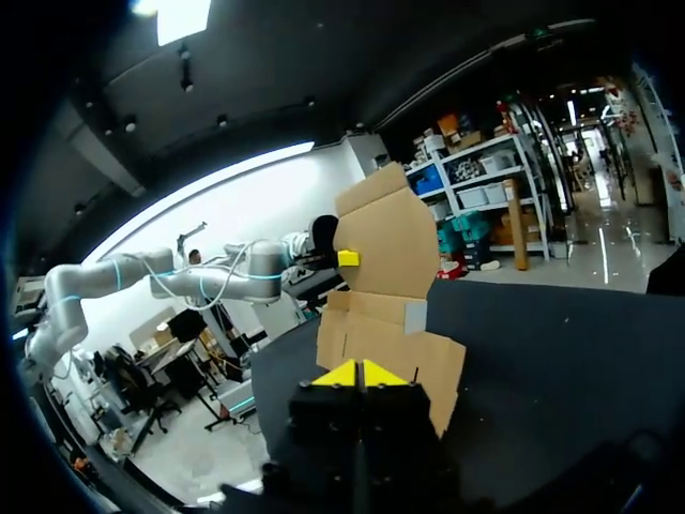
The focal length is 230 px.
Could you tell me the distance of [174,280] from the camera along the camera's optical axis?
1.549 feet

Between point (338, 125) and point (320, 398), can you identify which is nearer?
point (320, 398)

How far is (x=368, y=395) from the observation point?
0.253ft

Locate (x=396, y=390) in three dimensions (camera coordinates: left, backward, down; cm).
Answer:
(-1.5, -8.0, 4.6)

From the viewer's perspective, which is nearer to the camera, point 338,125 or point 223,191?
point 223,191

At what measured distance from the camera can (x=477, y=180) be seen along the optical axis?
85.78 inches

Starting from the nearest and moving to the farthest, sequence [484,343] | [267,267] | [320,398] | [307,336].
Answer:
[320,398] → [484,343] → [267,267] → [307,336]

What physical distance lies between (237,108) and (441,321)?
3.530m

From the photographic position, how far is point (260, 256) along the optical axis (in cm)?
53.1

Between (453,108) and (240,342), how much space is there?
3.831m

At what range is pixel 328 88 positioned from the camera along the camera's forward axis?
100.63 inches

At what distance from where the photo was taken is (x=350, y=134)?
3313 mm

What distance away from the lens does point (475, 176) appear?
2239 mm

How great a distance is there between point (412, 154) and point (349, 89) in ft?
5.133

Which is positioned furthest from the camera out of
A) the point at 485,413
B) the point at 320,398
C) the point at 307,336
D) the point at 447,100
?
the point at 447,100

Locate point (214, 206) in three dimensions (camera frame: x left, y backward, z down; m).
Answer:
(2.078, -2.649, -0.998)

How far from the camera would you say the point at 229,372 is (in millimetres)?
1522

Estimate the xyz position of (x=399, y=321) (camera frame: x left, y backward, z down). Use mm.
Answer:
(-57, -299, 64)

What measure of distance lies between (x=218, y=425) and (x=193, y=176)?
10.529 feet

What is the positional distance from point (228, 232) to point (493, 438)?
3.377 m

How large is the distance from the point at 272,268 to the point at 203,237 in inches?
113.85

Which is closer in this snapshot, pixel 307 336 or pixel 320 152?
pixel 307 336

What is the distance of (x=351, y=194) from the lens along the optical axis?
372mm
